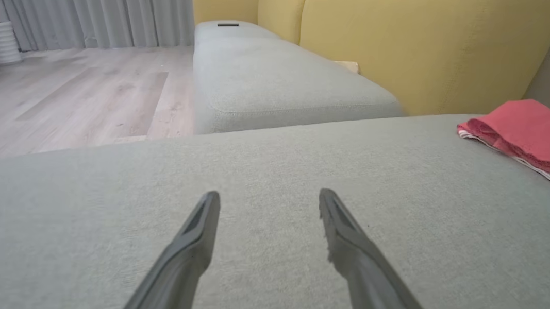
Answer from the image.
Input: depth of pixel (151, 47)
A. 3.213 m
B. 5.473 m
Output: A.
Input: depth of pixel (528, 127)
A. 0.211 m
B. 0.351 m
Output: B.
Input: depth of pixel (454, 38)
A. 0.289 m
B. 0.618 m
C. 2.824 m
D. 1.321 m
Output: B.
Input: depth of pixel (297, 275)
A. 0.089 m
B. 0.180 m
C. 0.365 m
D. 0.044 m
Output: B.
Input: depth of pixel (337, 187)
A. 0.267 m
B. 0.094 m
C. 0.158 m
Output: A.
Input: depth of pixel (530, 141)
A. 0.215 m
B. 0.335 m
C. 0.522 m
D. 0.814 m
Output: B.
